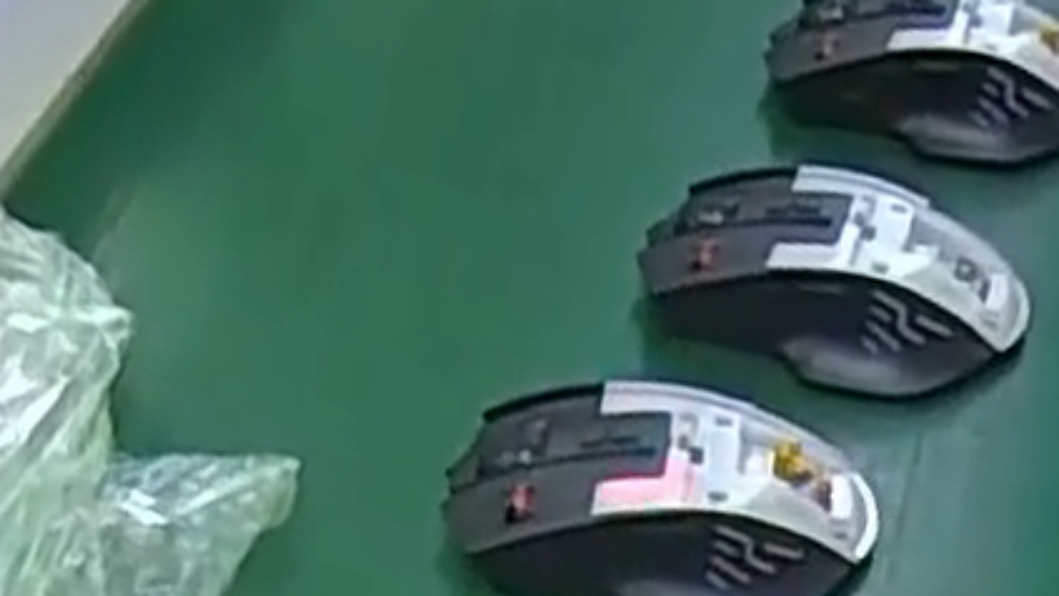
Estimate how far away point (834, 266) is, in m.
0.538
